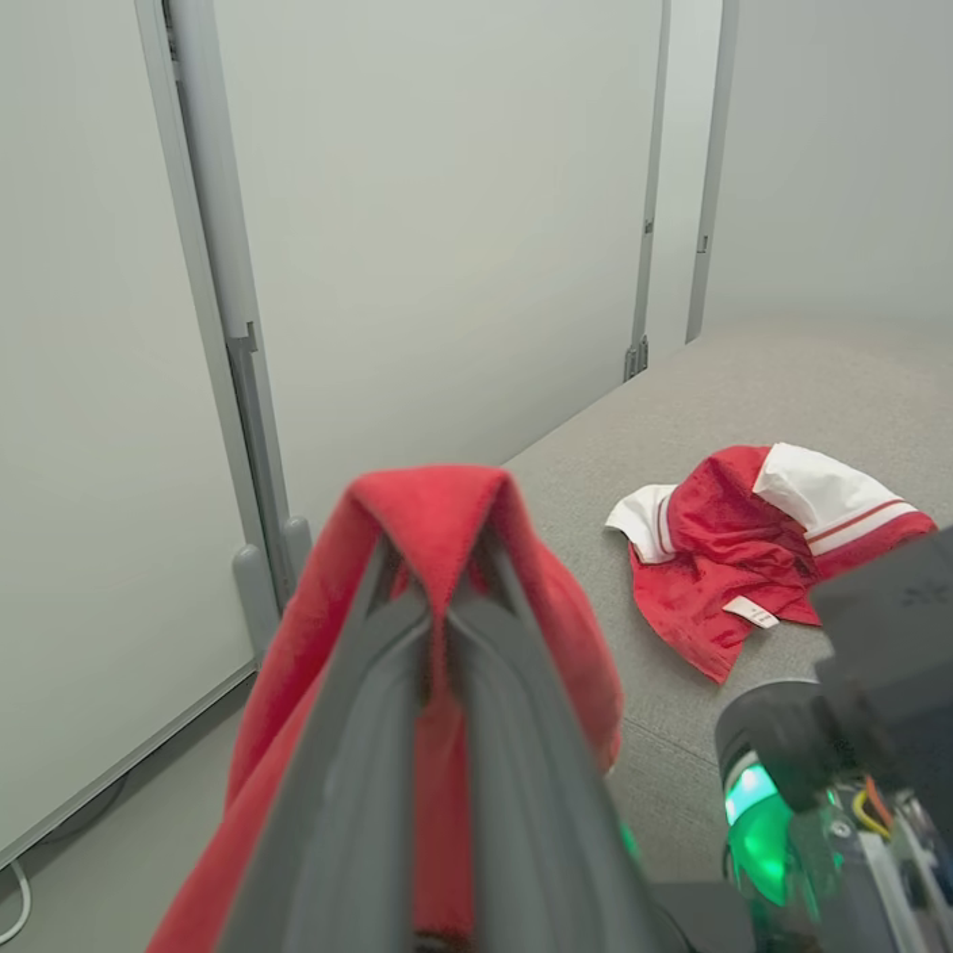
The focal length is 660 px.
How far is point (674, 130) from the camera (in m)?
1.393
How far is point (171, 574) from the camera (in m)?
0.726
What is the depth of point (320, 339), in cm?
81.8
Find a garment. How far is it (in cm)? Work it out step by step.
Location: (776, 519)
Edges: (641, 608), (864, 475)
Size in pixels = √((864 − 641)² + (608 − 475)²) = 260 px
Real size ≈ 18.2 cm
Depth = focal length × real size / size in pixels = 660 × 18.2 / 260 = 46.2 cm
